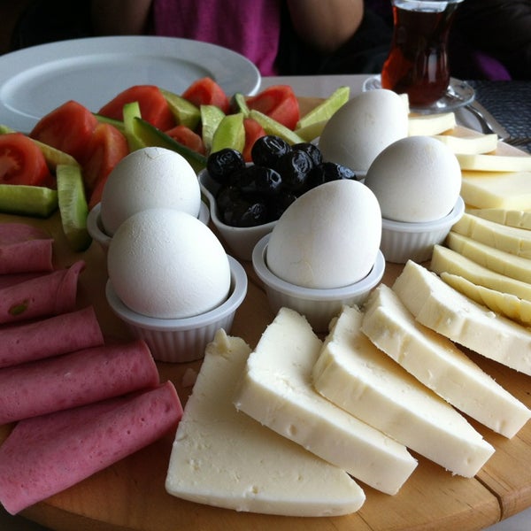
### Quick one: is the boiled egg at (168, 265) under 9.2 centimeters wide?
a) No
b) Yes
b

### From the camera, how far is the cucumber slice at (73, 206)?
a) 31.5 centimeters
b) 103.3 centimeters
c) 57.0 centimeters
c

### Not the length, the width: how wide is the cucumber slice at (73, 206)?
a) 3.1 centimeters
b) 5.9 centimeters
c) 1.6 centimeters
c

